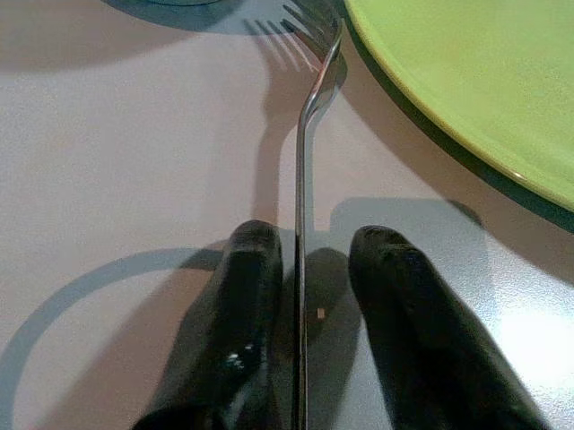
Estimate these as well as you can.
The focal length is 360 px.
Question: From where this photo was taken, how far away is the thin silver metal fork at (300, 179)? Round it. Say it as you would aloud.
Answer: twelve centimetres

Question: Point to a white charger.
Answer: no white charger in this image

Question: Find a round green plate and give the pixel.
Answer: (466, 81)

